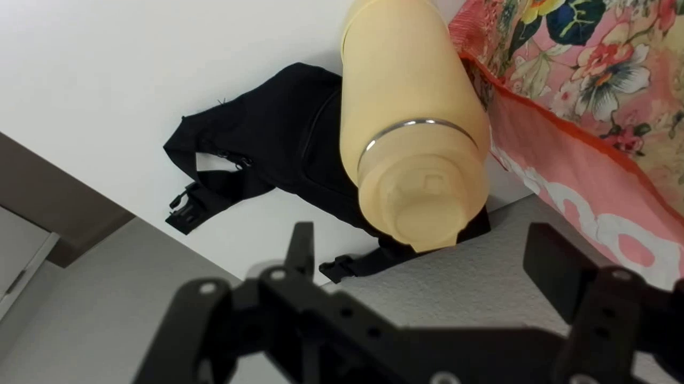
please estimate depth for the spot at pixel <426, 333>
Give it in cm.
9.1
Tell which is farther away: the bag located at <583, 90> or the black strapped pouch located at <288, 128>.
black strapped pouch
How far back from the lens is the bottle located at <411, 90> (cm)?
21.4
